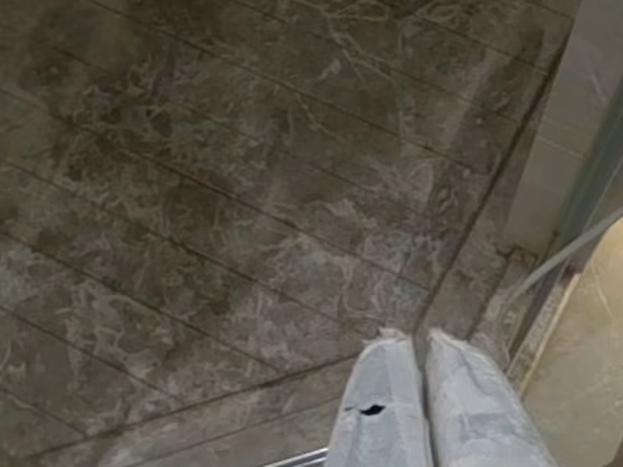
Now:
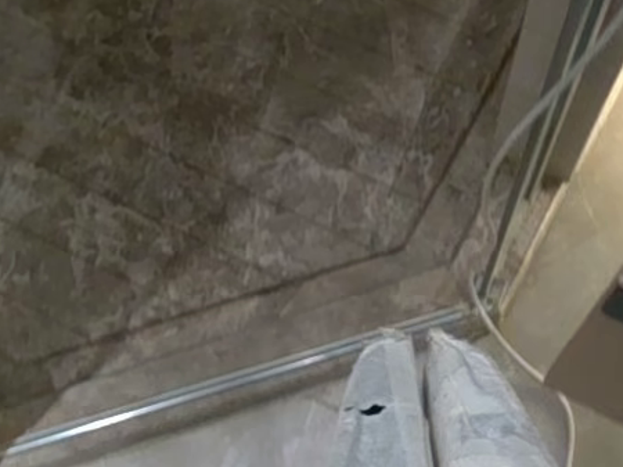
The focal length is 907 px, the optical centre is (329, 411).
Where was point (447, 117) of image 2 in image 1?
[456, 199]
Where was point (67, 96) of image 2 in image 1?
[64, 176]
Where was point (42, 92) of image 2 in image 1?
[38, 171]
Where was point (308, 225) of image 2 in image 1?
[312, 314]
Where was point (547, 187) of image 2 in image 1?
[563, 281]
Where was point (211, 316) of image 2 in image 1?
[212, 411]
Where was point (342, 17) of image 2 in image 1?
[349, 92]
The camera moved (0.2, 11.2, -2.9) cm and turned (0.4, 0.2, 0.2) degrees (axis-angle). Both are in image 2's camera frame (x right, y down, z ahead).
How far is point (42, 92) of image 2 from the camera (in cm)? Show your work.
Match in image 1: (38, 171)
Lens distortion: small
Corrected for the turn = (38, 171) rotated by (-0.4, -0.2, -0.2) degrees = (34, 179)
Disparity in y = 179 − 92 = 87 px
Pixels from centre = 179 − 411 = -232 px
Depth = (focal length × move down − pixels from centre × move ahead) ÷ disparity = (907 × 11.2 − (-232) × (-2.9)) ÷ 87 = (10158.4 − 672.8) ÷ 87 = 9485.6 ÷ 87 = 109.0 cm
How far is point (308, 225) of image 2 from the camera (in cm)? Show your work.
Match in image 1: (312, 314)
Lens distortion: small
Corrected for the turn = (312, 314) rotated by (-0.4, -0.2, -0.2) degrees = (309, 320)
Disparity in y = 320 − 225 = 95 px
Pixels from centre = 320 − 411 = -91 px
Depth = (focal length × move down − pixels from centre × move ahead) ÷ disparity = (907 × 11.2 − (-91) × (-2.9)) ÷ 95 = (10158.4 − 263.9) ÷ 95 = 9894.5 ÷ 95 = 104.2 cm
